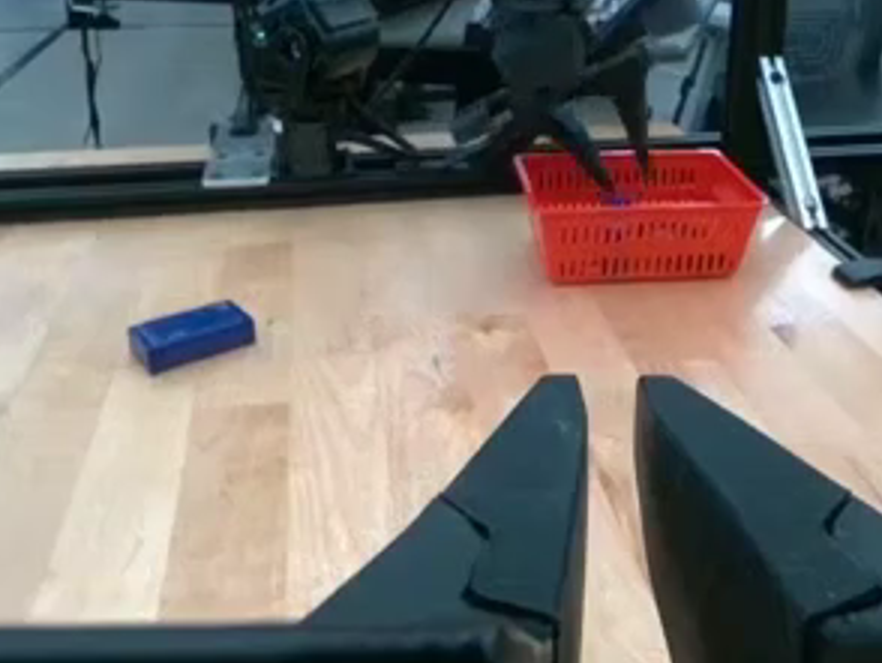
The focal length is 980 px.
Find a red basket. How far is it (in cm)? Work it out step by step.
Position in the image: (661, 232)
Edges: (536, 219), (758, 214)
Span in the image = √((758 - 536)² + (219 - 214)²) = 222 px
Actual span ≈ 14.0 cm
Distance from the camera = focal length × actual span / span in the image = 980 × 14.0 / 222 = 61.8 cm
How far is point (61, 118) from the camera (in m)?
3.312
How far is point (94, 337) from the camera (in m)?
0.551
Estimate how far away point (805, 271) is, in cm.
64.3
